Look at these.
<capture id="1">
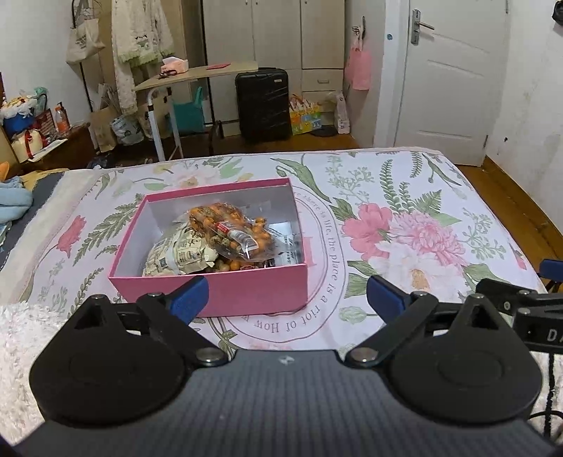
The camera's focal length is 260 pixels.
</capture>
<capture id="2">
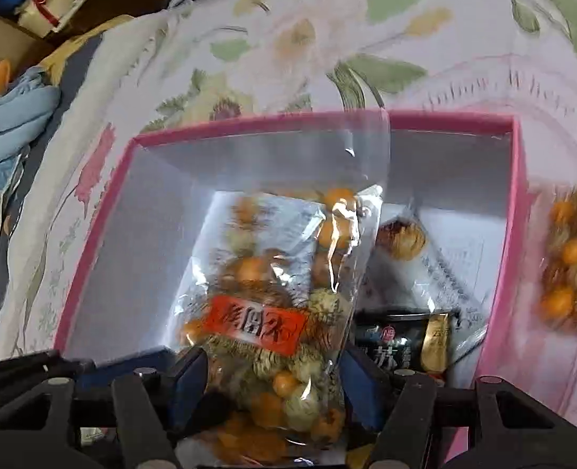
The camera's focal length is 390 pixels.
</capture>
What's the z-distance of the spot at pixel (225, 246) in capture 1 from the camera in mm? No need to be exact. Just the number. 368
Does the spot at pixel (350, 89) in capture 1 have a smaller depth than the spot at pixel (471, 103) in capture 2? no
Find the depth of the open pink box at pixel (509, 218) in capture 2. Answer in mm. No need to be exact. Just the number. 125
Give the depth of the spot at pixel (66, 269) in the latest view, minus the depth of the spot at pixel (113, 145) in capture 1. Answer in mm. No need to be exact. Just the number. -1074
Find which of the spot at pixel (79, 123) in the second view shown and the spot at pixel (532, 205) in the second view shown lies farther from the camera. spot at pixel (79, 123) in the second view shown
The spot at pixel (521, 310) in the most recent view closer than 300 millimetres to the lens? yes
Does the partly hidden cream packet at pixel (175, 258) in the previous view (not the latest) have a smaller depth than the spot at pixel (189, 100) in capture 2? yes
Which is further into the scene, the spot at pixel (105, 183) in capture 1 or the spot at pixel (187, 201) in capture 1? spot at pixel (105, 183) in capture 1
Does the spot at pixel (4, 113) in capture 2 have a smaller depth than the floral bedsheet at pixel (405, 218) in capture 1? no
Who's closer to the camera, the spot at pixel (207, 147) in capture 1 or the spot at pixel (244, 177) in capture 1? spot at pixel (244, 177) in capture 1
